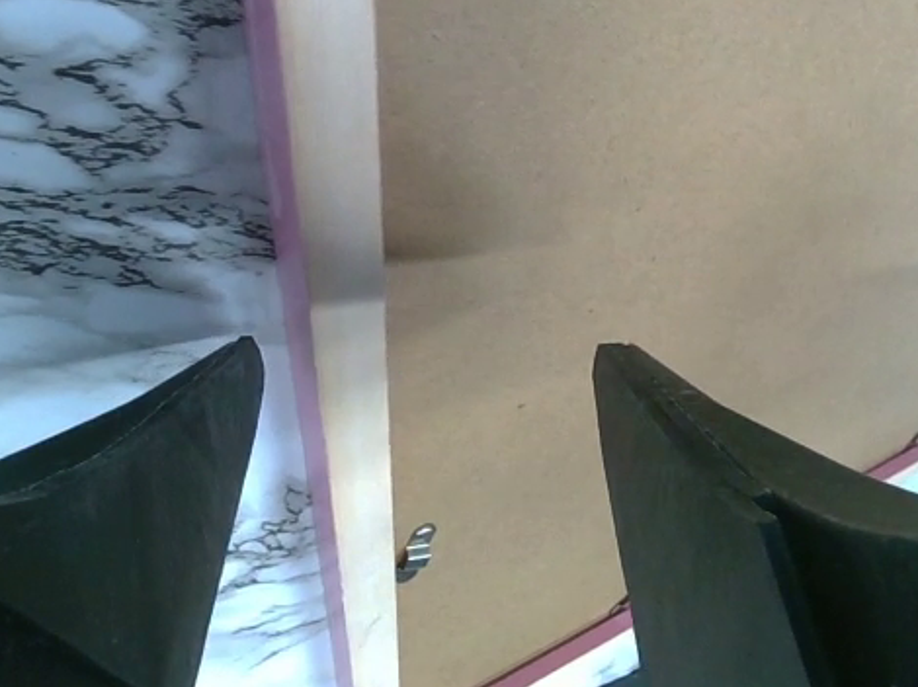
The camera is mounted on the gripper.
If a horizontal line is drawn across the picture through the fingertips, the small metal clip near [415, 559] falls below it.
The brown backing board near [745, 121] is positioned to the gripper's right.
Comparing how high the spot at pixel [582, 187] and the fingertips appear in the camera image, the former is higher.
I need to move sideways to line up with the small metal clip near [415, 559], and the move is 0.9 centimetres to the left.
